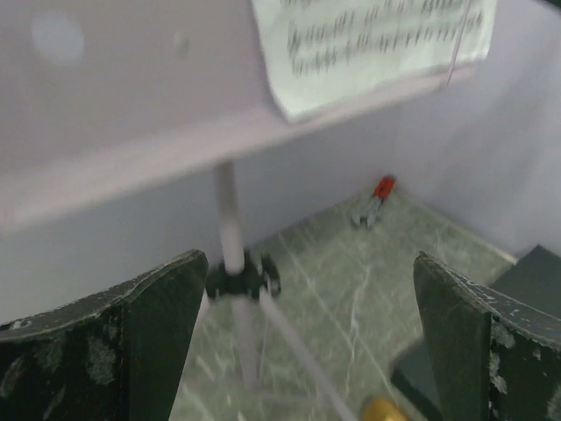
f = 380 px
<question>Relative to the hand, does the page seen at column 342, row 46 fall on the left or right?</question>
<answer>right</answer>
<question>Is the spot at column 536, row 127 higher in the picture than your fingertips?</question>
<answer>yes</answer>
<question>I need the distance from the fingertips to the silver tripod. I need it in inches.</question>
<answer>8.1</answer>
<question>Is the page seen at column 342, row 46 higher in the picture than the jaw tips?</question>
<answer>yes</answer>
